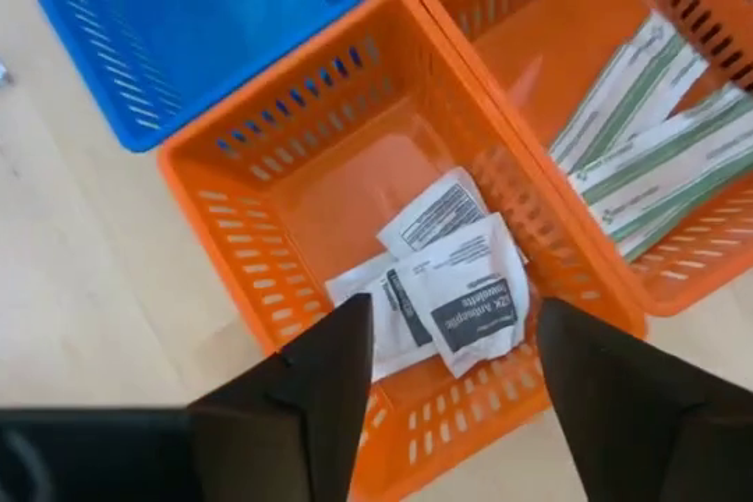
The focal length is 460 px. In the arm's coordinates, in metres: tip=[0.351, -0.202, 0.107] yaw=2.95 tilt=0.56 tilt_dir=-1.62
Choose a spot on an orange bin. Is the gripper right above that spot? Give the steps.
Orange bin: at (229, 239)
Where the gripper would land: (453, 334)
Gap right in the picture ≈ -0.084 m
Gap up in the picture ≈ 0.035 m
Picture right, in the arm's axes = (cos(yaw), sin(yaw)) = (cos(2.95), sin(2.95)) = (-0.982, 0.190)
Picture up, in the arm's axes = (-sin(yaw), cos(yaw)) = (-0.190, -0.982)
Move = gap right · picture right + gap up · picture up = -0.084 · (-0.982, 0.190) + 0.035 · (-0.190, -0.982) = (0.076, -0.050) m
Target = tip + move = (0.351, -0.202) + (0.076, -0.050) = (0.427, -0.252) m
Length of the move = √(0.076² + (-0.050)²) = 0.091 m
Lined up (within 0.02 m)? 0.091 ≥ 0.02, so no
